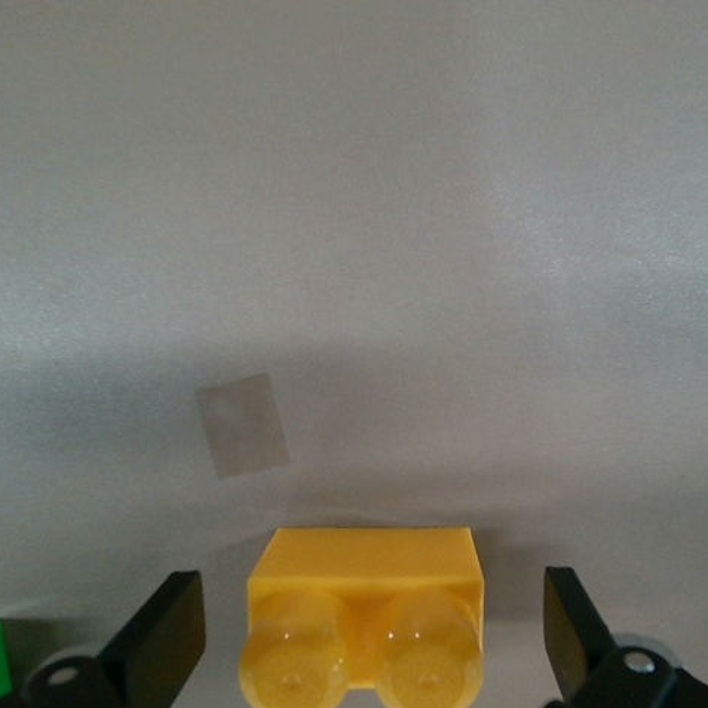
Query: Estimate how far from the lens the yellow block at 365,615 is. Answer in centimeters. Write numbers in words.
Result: Fifteen centimetres.
